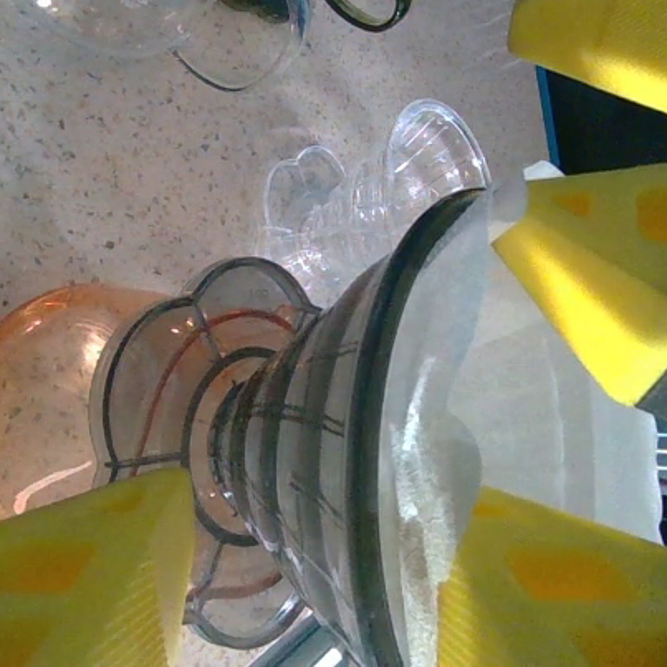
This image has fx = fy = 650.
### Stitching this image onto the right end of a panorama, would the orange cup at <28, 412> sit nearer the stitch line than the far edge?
yes

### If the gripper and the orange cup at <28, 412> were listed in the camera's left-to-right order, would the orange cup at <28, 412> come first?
yes

